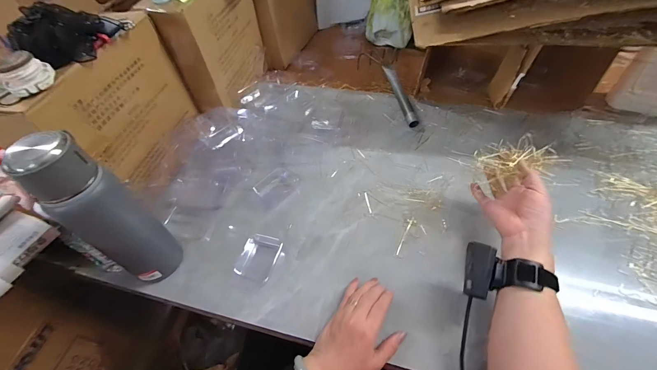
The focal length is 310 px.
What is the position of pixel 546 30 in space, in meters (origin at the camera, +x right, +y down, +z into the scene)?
(0.381, -0.269, 0.534)

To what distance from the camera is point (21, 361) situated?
489mm

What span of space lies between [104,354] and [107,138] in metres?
0.471

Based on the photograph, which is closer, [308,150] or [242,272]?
[242,272]

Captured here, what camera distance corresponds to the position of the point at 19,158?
1.053 ft

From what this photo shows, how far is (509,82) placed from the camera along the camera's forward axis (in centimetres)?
67.0

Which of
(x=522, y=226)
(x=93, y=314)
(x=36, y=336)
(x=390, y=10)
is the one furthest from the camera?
(x=390, y=10)

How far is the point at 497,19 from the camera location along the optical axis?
20.36 inches

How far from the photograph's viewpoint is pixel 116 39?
1.631 ft

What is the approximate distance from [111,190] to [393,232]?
1.406ft

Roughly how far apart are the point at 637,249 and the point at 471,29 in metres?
0.451

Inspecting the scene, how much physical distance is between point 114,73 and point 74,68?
0.066 m

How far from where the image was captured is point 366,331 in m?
0.396

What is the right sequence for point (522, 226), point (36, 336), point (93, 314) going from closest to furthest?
point (522, 226), point (36, 336), point (93, 314)

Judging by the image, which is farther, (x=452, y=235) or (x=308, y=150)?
(x=308, y=150)

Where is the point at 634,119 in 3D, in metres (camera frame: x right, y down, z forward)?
(0.677, -0.144, 0.675)

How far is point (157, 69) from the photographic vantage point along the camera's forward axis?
587mm

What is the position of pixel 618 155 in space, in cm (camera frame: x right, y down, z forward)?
(58.3, -5.8, 61.3)

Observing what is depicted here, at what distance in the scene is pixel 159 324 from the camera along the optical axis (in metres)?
0.770

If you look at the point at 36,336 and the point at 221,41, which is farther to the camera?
the point at 221,41

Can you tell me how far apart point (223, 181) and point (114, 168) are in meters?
0.182

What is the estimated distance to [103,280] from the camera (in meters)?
0.541

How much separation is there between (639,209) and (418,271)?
1.337ft
